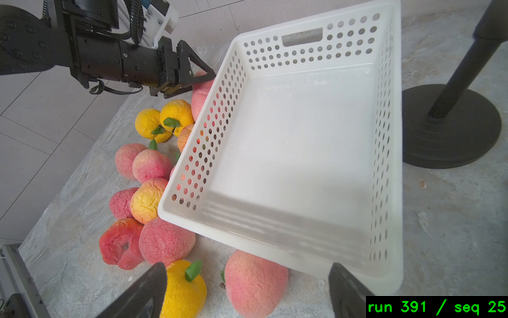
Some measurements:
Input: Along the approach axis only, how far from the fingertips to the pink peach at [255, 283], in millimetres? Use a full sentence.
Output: Moving straight along its axis, the tool tip reaches the level of the pink peach at [255, 283] after 49 millimetres.
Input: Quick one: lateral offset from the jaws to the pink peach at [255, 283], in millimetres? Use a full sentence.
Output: Measured left/right from the fingertips, the pink peach at [255, 283] sits 8 millimetres right.
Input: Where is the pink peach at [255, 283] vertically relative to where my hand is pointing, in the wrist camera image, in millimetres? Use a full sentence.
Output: In the eye-in-hand camera, the up/down gap between the gripper's aim and the pink peach at [255, 283] is 89 millimetres down.
